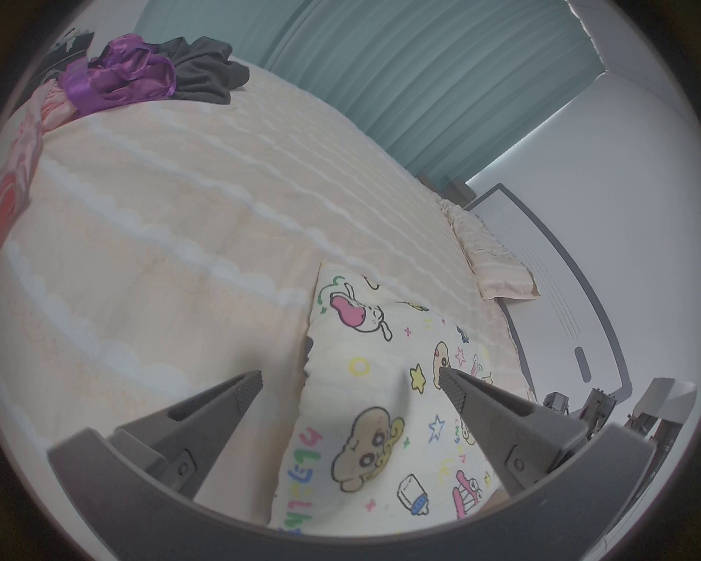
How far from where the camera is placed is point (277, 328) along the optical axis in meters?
0.12

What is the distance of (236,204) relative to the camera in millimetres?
147

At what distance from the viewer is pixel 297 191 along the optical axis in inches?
8.39

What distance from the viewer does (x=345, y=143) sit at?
0.49 metres

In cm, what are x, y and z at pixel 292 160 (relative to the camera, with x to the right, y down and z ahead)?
(-8.5, -17.9, 24.5)

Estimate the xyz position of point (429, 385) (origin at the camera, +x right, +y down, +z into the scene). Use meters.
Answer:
(0.064, 0.084, 0.133)

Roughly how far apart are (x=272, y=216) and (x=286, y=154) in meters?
0.15

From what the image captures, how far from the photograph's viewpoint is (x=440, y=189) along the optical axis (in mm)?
1514

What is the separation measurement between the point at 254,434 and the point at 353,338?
80 mm

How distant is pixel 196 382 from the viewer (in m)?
0.07

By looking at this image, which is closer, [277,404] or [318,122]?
[277,404]

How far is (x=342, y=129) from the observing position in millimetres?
614

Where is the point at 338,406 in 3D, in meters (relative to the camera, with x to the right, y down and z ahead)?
(-0.005, 0.062, 0.083)

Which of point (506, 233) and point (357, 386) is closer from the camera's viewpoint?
point (357, 386)

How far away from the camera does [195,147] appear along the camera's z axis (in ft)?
0.47

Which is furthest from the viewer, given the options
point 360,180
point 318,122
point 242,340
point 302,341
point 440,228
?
point 440,228

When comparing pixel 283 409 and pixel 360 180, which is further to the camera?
pixel 360 180

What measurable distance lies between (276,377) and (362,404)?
0.178 ft

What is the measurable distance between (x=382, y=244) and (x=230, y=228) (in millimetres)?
204

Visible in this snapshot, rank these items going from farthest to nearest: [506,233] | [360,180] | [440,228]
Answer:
[506,233] > [440,228] > [360,180]

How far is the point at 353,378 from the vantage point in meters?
0.10

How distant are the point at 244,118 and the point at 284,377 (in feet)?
1.24

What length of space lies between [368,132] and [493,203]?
3.339 feet
